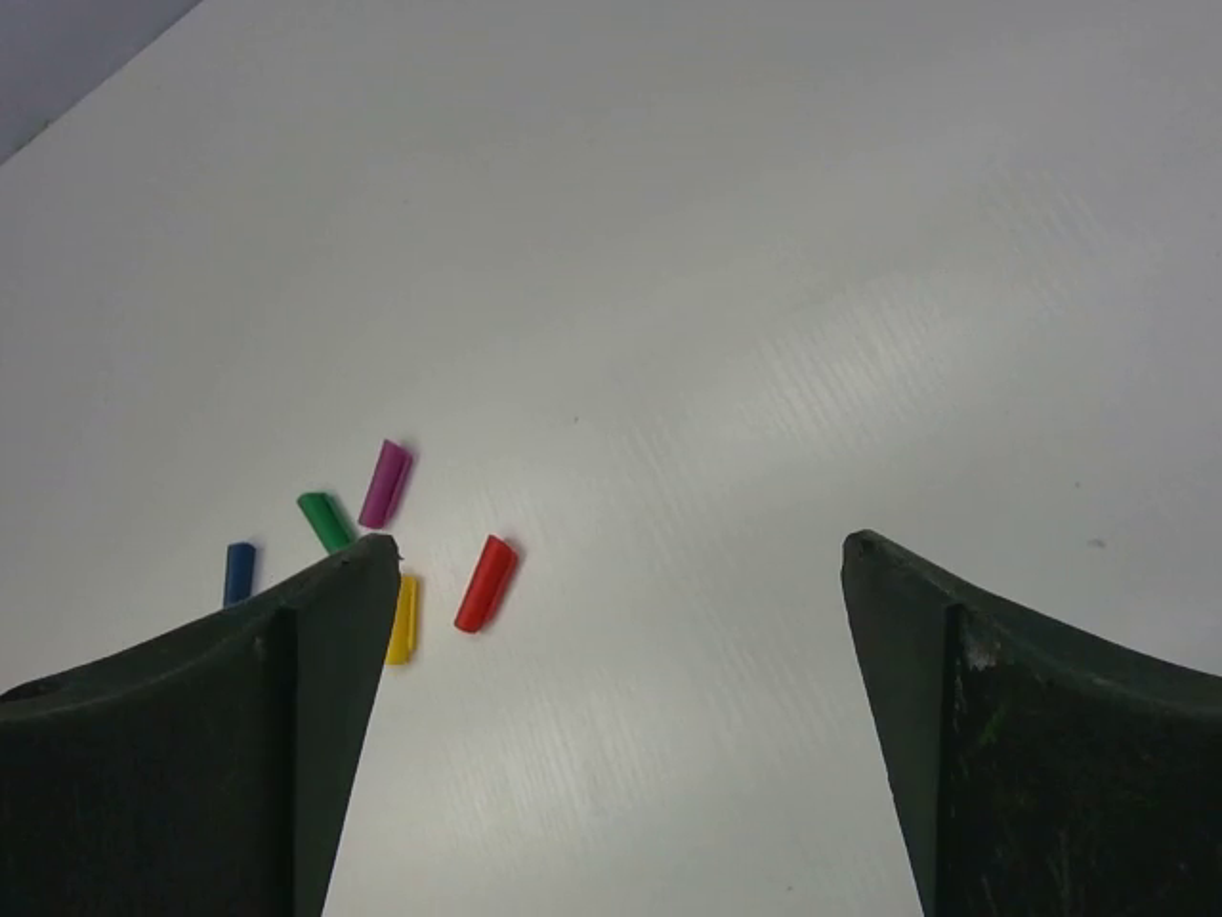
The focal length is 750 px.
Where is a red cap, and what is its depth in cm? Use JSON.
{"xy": [493, 572], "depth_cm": 31.7}
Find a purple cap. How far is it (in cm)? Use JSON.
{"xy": [392, 467], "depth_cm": 34.8}
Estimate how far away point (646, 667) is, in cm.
29.2
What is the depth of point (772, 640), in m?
0.28
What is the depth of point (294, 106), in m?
0.44
